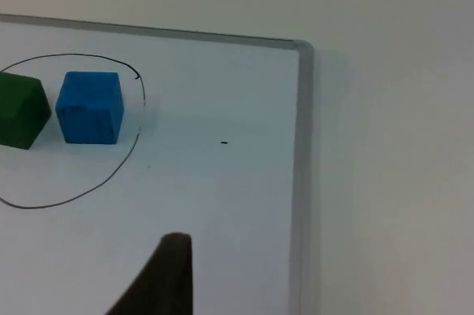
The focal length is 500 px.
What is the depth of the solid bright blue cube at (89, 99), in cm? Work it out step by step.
True size ≈ 6.9 cm
Endpoints: (89, 72), (89, 143)
Size in the image = 143 - 72 = 71 px
Distance = focal length · true size / size in the image = 500 · 6.9 / 71 = 48.6 cm
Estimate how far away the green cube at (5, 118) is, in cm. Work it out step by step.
True size ≈ 6.8 cm
Endpoints: (0, 144), (15, 75)
Size in the image = √((15 - 0)² + (144 - 75)²) = 71 px
Distance = focal length · true size / size in the image = 500 · 6.8 / 71 = 47.9 cm
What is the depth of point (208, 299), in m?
0.385
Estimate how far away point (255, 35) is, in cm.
61.0
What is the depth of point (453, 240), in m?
0.425
